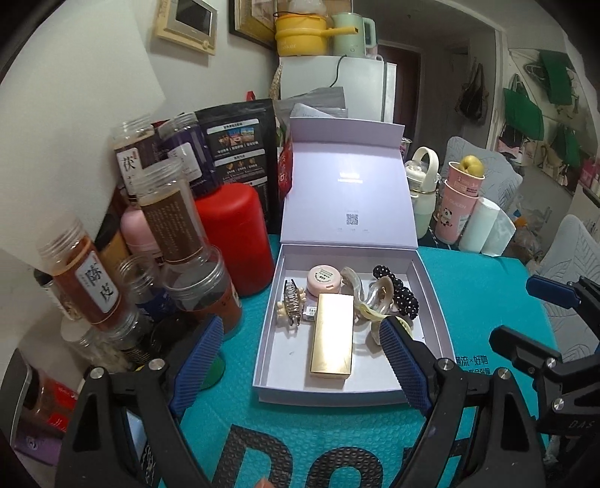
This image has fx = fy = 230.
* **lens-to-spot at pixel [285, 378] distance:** 0.248 m
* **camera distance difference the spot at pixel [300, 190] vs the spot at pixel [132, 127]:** 0.193 m
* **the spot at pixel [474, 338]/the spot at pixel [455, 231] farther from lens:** The spot at pixel [455, 231]
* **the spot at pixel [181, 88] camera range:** 0.358 m
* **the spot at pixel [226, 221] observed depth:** 0.266 m
